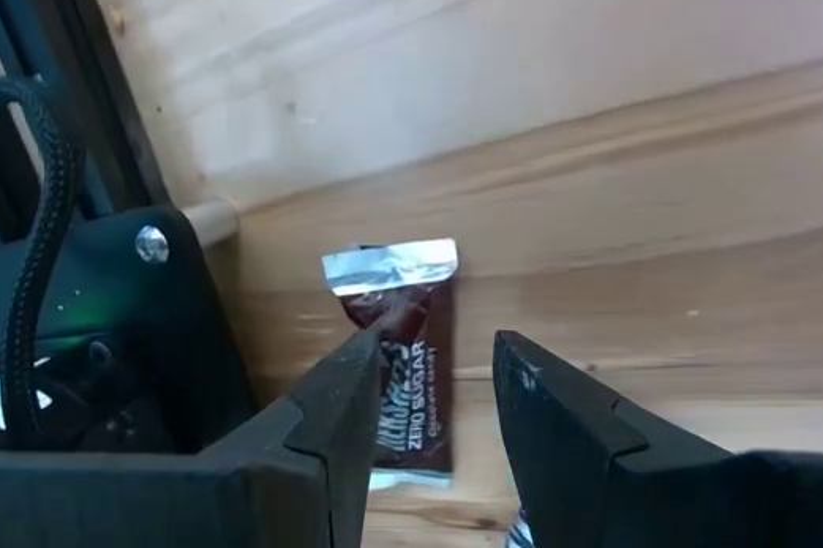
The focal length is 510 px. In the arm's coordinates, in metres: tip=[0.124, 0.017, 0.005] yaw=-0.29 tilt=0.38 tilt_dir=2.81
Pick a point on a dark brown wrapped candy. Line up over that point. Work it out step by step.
Dark brown wrapped candy: pixel (402, 359)
Spot straight below the gripper: (467, 317)
Gap right in the image ≈ -0.014 m
Gap up in the image ≈ -0.008 m
Image right, in the arm's axes = (cos(yaw), sin(yaw)) = (cos(-0.29), sin(-0.29)) = (0.958, -0.286)
Image up, in the arm's axes = (-sin(yaw), cos(yaw)) = (0.286, 0.958)
Move = gap right × image right + gap up × image up = -0.014 × (0.958, -0.286) + (-0.008) × (0.286, 0.958) = (-0.016, -0.004) m
Target = tip + move = (0.124, 0.017) + (-0.016, -0.004) = (0.108, 0.013) m
Distance to move = √((-0.016)² + (-0.004)²) = 0.016 m
Lined up already (within 0.02 m)? 0.016 < 0.02, so yes
